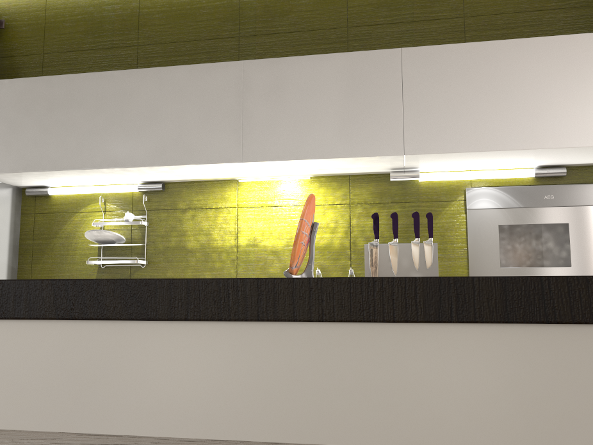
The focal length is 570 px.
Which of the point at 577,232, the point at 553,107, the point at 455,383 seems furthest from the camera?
the point at 577,232

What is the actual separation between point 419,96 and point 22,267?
2045mm

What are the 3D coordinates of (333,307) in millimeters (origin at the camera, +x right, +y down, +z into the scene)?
(44, 101, 679)

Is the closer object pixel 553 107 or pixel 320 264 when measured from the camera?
pixel 553 107

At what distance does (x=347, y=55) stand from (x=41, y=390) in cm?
184

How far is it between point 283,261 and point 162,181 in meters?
0.70

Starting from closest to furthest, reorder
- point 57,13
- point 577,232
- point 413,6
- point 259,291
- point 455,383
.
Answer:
point 455,383 < point 259,291 < point 577,232 < point 413,6 < point 57,13

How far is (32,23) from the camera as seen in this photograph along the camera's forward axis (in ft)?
9.66

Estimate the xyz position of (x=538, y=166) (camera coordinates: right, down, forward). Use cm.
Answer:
(102, -23, 239)

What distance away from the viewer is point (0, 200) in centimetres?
268

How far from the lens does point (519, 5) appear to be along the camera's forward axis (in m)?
2.49

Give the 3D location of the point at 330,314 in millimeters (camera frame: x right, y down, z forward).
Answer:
(40, 109, 678)

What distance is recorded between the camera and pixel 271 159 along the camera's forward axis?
2269 millimetres

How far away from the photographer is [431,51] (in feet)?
7.23

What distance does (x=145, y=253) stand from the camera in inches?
105

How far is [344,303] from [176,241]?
6.81 ft

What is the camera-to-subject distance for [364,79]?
7.34 ft

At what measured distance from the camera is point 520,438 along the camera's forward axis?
63 cm

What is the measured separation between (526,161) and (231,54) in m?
1.43

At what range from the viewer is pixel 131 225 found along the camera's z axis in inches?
107

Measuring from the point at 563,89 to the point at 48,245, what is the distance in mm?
2381

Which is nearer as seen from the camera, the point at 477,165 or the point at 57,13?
the point at 477,165

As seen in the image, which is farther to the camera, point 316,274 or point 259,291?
point 316,274
